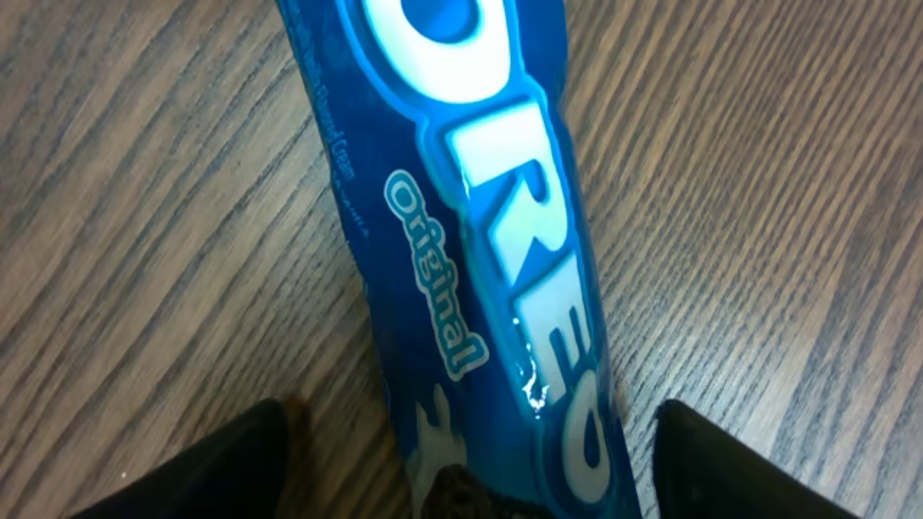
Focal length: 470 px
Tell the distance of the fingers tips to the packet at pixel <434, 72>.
Approximately 6.7 cm.
